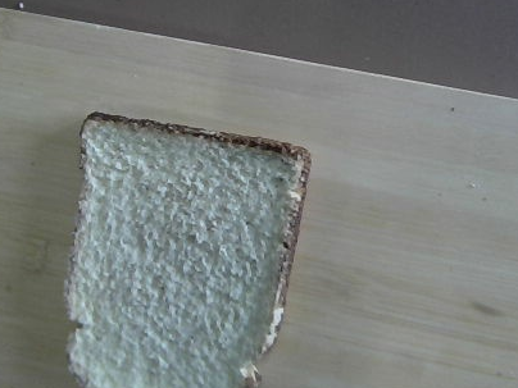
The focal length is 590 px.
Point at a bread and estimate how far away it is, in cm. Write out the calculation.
Position in the image: (186, 234)
Edges: (72, 257), (285, 291)
Size in the image = sqrt((285 - 72)**2 + (291 - 257)**2) = 216 px
Actual size ~ 10.8 cm
Distance from the camera = focal length * actual size / size in the image = 590 * 10.8 / 216 = 29.5 cm
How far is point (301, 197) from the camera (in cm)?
28.9
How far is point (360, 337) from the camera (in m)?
0.289
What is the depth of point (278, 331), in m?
0.293
